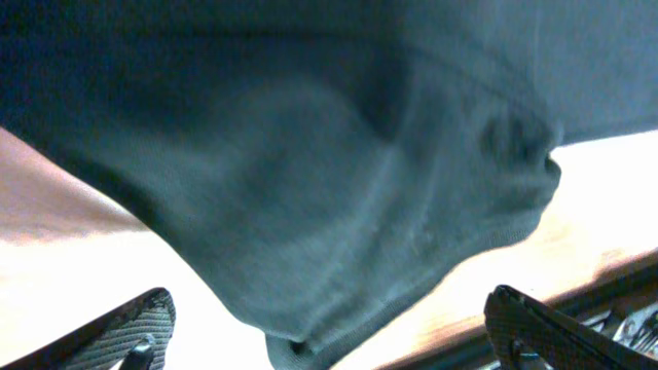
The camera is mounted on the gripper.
Tell me whether the black cloth at pixel (321,135) is above or below the gripper axis in the wrist view, and how far.
[A] 36 mm down
[B] 36 mm up
[B]
remaining end effector advance to the black cloth at pixel (321,135)?
[A] 85 mm
[B] 45 mm
[C] 23 mm
[D] 161 mm
[B]
How far do I shift left or right to line up with the black cloth at pixel (321,135), in millimetres?
3 mm left
